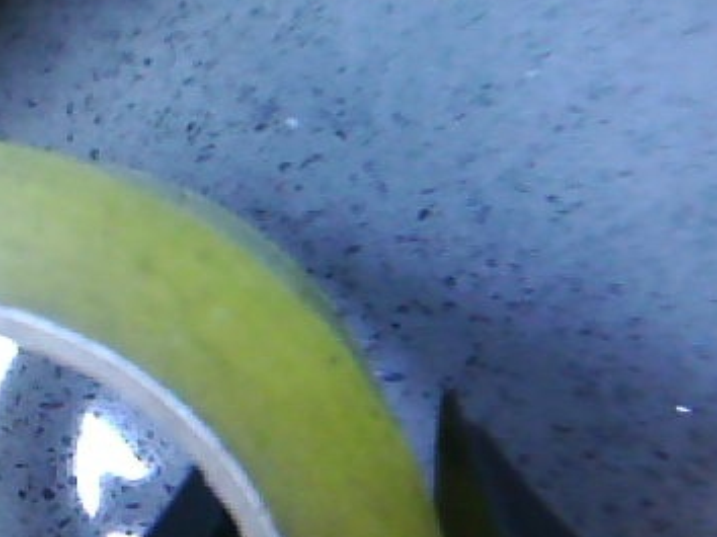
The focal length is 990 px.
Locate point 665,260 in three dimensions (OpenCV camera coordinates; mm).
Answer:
(69, -2, 227)

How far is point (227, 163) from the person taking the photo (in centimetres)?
22.3

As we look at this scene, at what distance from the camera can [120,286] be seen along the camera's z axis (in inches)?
3.37

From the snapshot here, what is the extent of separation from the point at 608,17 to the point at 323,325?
0.166 m

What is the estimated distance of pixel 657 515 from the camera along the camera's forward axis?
219mm

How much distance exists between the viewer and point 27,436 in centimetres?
21.5

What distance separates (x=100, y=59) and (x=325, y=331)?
0.153 meters

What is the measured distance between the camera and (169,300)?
86 mm

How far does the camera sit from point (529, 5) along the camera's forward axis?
0.759 ft

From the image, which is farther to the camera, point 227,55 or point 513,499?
point 227,55

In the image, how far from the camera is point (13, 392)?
215mm

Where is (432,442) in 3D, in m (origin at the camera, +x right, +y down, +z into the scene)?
(0.016, 0.038, 0.221)

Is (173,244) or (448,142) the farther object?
(448,142)

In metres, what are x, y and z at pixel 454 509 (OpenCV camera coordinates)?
(0.010, 0.024, 0.102)

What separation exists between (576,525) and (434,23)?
0.116m

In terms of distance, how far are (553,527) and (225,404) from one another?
0.032 m

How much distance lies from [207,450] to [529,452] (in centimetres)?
14.5

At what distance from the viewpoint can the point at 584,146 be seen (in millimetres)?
229

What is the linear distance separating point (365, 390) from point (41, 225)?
32 mm

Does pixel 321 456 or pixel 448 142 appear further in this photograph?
pixel 448 142

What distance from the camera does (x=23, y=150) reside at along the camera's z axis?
0.089 m
